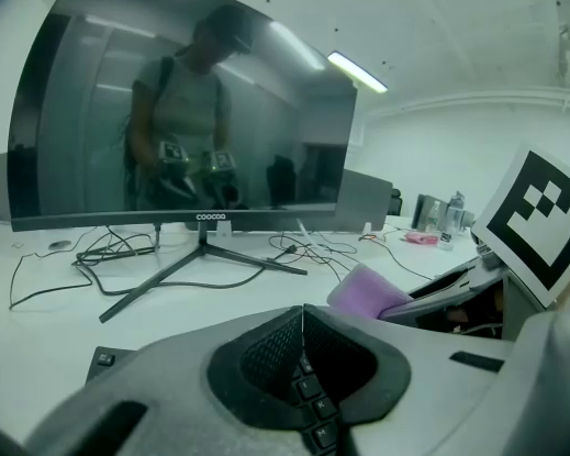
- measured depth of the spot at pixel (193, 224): 43 cm.
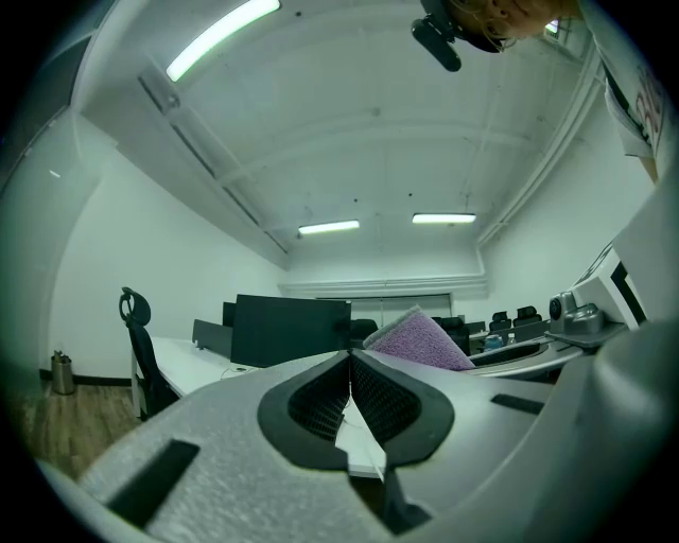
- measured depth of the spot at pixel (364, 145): 203 cm.
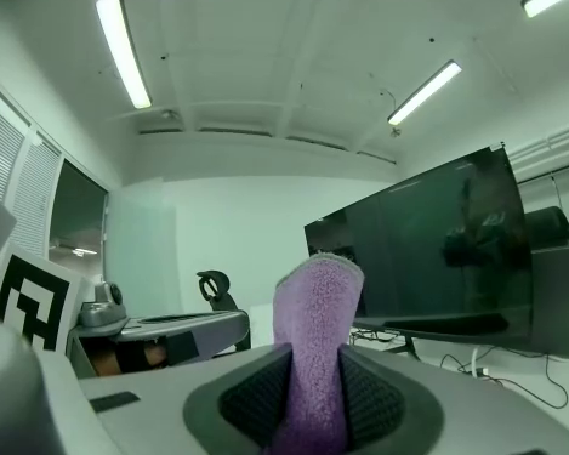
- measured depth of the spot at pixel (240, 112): 288 cm.
